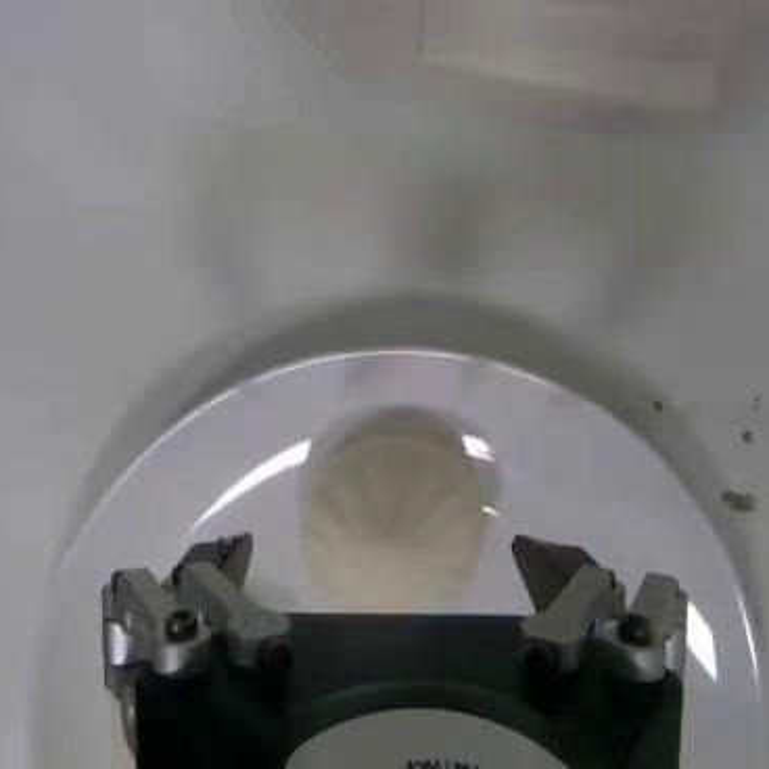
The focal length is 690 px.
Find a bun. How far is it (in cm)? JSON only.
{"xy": [398, 502], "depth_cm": 30.7}
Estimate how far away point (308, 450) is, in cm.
30.1
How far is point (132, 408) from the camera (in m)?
0.317
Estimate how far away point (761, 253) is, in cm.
31.4
